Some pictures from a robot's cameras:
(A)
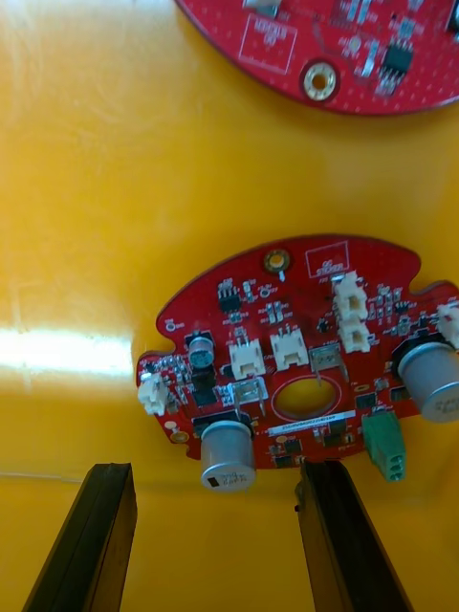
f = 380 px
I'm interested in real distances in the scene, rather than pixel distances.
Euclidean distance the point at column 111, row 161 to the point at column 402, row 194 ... 7.3 cm.
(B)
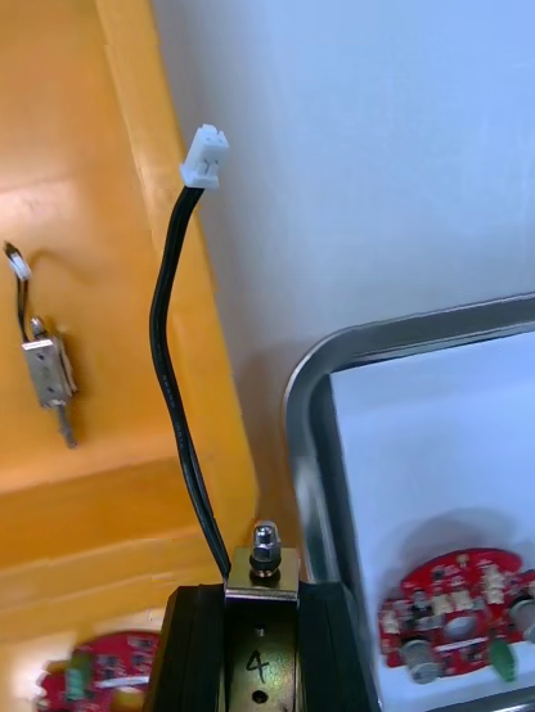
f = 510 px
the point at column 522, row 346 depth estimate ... 25.2 cm.
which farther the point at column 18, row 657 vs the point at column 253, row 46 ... The point at column 18, row 657.
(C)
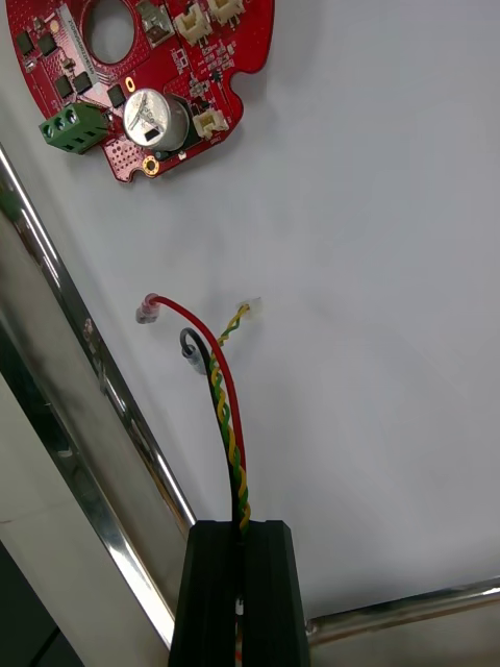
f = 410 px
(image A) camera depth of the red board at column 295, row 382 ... 11.3 cm.
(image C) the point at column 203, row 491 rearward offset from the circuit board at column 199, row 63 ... 5.8 cm.
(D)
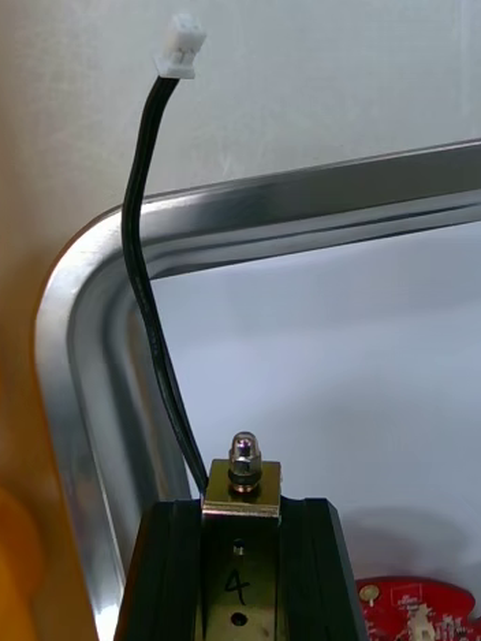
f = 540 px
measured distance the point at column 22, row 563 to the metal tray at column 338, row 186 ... 15.0 cm.
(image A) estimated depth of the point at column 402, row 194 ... 9.6 cm.
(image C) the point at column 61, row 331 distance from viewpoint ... 15.4 cm.
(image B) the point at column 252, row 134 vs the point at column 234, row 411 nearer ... The point at column 234, row 411.
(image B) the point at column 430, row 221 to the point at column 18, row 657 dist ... 30.1 cm.
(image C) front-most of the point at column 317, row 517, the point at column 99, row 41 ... The point at column 99, row 41.
